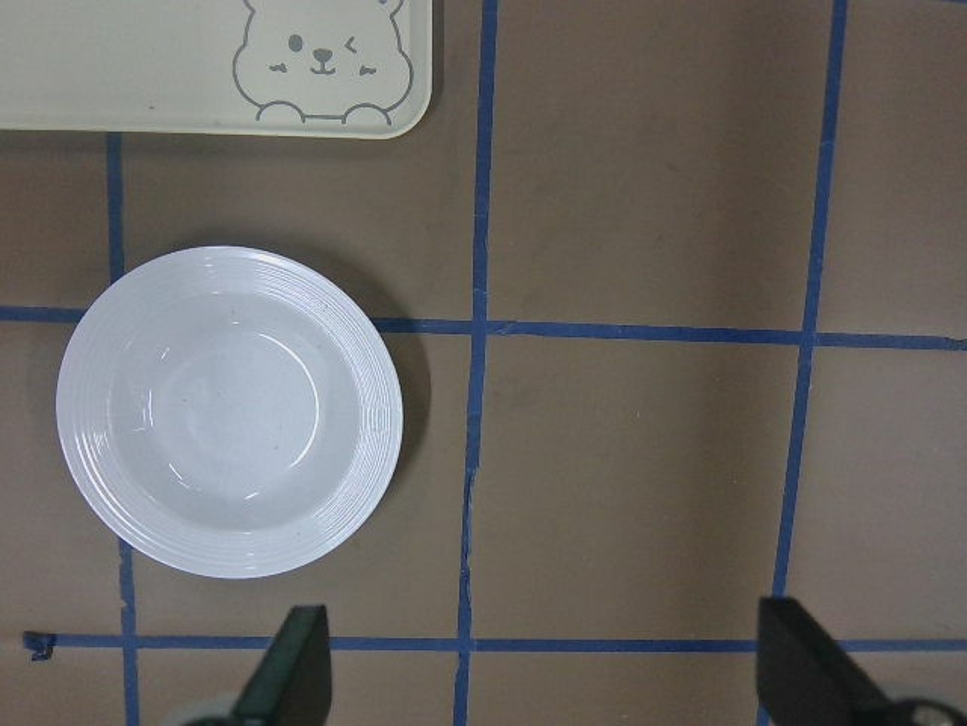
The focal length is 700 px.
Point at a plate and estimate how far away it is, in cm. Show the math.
Location: (230, 404)
Edge pixels: (56, 412), (401, 412)
Apparent size = 401 - 56 = 345 px
Physical size ≈ 22.3 cm
Depth = focal length · physical size / apparent size = 700 · 22.3 / 345 = 45.2 cm
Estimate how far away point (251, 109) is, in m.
0.46
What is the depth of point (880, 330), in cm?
51.0
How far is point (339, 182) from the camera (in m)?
0.47
